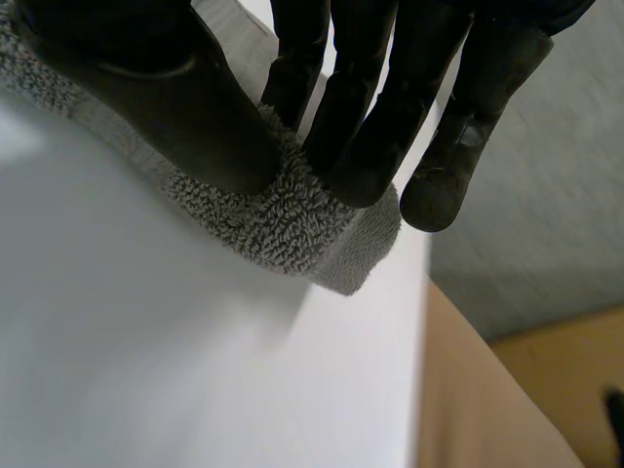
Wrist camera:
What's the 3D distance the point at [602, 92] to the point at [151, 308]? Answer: Roughly 65.3 cm
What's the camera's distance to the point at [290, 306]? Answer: Roughly 21.1 cm
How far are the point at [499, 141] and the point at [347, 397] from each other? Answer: Roughly 55.1 cm
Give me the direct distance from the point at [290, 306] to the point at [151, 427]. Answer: Roughly 8.9 cm
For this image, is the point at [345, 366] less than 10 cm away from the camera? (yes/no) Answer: No
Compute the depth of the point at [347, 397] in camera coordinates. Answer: Roughly 22.8 cm
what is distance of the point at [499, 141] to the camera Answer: Roughly 62.7 cm
